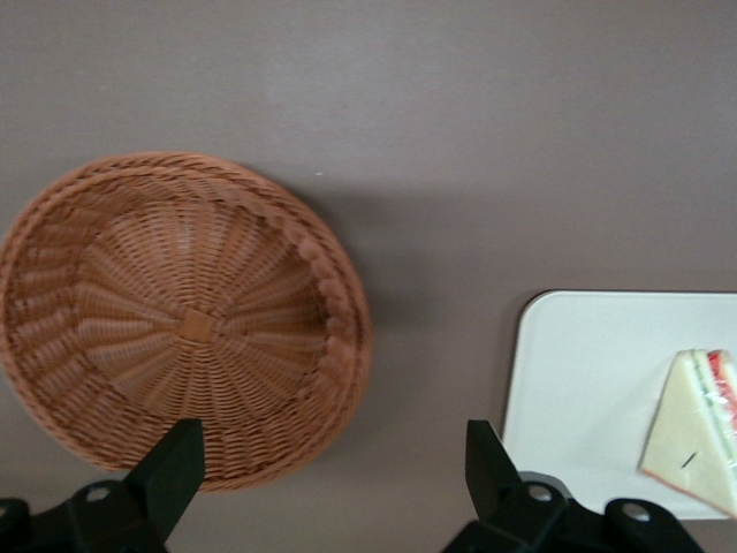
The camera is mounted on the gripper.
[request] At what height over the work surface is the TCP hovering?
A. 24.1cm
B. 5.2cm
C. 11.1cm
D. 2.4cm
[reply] A
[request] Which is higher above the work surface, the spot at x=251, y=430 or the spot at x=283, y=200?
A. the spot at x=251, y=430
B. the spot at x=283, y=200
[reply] B
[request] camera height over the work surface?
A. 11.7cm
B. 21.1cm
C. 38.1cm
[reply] C
